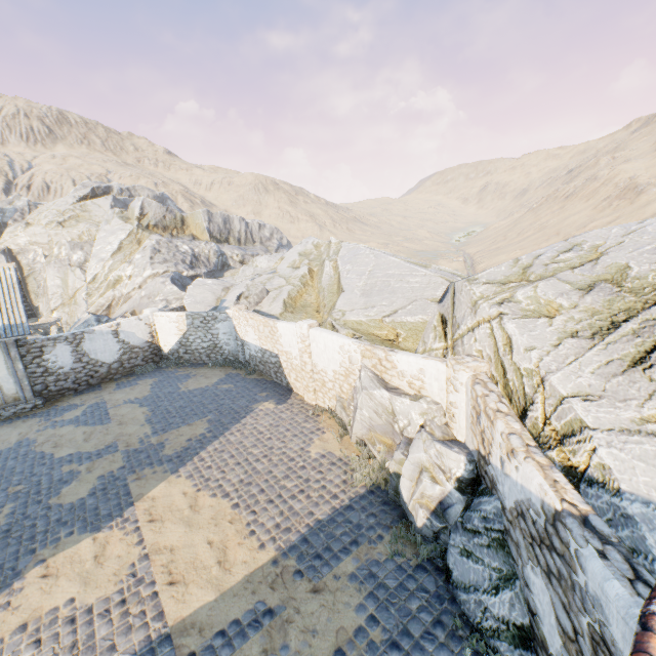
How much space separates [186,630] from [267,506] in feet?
8.96

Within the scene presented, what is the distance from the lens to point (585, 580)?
318 cm

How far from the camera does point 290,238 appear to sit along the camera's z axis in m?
71.2

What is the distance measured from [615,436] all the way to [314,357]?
8754mm

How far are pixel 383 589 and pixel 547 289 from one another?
24.7 feet

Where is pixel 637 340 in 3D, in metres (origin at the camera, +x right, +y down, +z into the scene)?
(5.72, 0.24, 6.07)

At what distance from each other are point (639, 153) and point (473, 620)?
95715mm

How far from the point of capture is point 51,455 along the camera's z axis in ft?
36.3

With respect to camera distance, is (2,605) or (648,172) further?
(648,172)

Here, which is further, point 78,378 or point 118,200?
point 118,200

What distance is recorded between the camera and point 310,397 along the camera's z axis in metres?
12.8

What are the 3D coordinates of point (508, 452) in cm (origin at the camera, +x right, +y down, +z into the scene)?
(273, 188, 495)

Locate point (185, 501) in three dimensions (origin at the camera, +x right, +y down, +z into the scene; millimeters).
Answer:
(-3665, 4453, 8406)

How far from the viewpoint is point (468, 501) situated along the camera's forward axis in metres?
6.29

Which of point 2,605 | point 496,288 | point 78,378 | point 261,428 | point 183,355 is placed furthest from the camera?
point 183,355

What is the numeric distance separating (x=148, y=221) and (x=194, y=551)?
121 feet

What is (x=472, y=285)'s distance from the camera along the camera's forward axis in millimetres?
9523

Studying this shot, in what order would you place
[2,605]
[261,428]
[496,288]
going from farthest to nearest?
1. [261,428]
2. [496,288]
3. [2,605]

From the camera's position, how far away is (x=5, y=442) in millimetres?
12211

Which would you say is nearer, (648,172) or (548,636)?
(548,636)

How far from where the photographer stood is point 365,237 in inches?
3091

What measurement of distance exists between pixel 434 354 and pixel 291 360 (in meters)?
5.98

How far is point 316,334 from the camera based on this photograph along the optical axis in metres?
11.7
